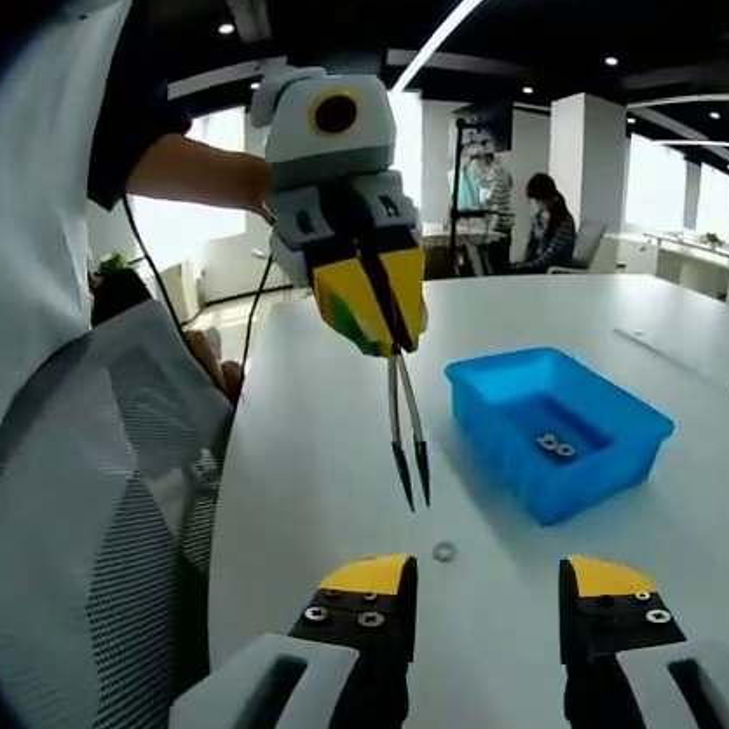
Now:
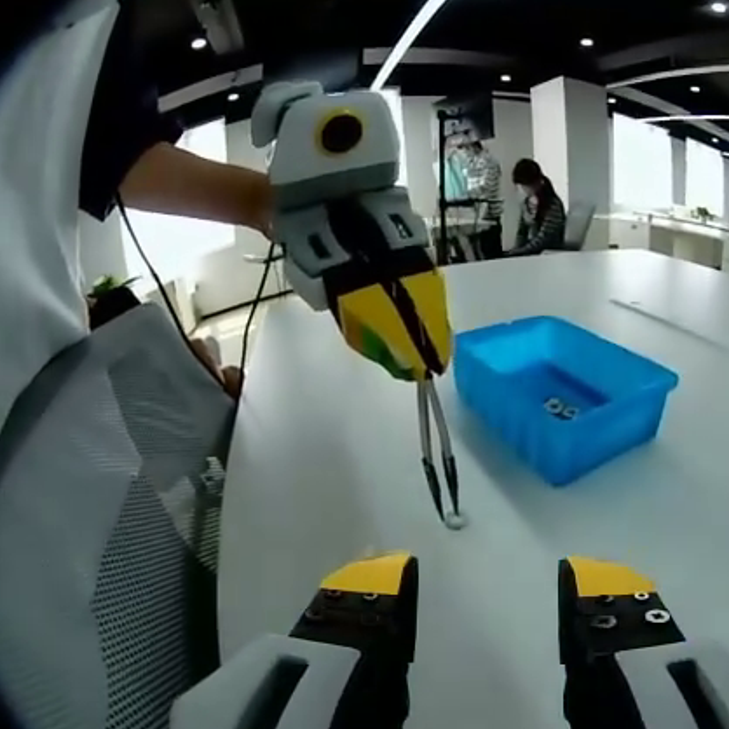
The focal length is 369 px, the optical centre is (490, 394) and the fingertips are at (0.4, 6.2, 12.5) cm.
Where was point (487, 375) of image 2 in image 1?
[484, 406]
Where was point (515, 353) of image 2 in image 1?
[514, 384]
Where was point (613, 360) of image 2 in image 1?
[611, 400]
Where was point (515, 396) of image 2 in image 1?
[511, 429]
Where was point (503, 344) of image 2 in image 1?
[503, 375]
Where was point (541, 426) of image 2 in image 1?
[534, 463]
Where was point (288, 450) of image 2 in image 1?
[284, 462]
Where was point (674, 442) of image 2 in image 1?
[666, 485]
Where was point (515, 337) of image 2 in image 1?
[517, 369]
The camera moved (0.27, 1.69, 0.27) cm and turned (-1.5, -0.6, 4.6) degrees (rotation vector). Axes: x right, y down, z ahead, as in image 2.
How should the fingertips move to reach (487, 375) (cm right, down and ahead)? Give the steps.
In image 1: (484, 406)
Lens distortion: small
Without the rotation = (484, 406) rotated by (1.5, 0.6, -4.6) degrees = (488, 397)
Shift in y = 397 - 375 = 22 px
Pixels from centre = 397 - 394 = 3 px
Depth = (focal length · move down - pixels from centre · move ahead) / shift = (369 · 1.69 - 3 · 0.27) / 22 = (623.61 - 0.81) / 22 = 622.8 / 22 = 28.3 cm
Right of the camera = (x - centre x) · depth / focal length = (487 - 490) · 28.3 / 369 = -0.2 cm
Down from the camera = (y - centre y) · depth / focal length = (375 - 394) · 28.3 / 369 = -1.5 cm
Offset = (right, down, depth) - fingertips = (-0.2, -1.5, 28.3) - (0.4, 6.2, 12.5) = (-0.6, -7.7, 15.8) cm
Between the fingers? no
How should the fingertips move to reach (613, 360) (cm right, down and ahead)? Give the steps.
In image 1: (611, 400)
Lens distortion: too large to triangulate
Depth ≈ 30.4 cm
Right of the camera ≈ 10.5 cm
Down from the camera ≈ -2.9 cm
Offset = (right, down, depth) - fingertips = (10.5, -2.9, 30.4) - (0.4, 6.2, 12.5) = (10.1, -9.1, 17.9) cm
Between the fingers? no
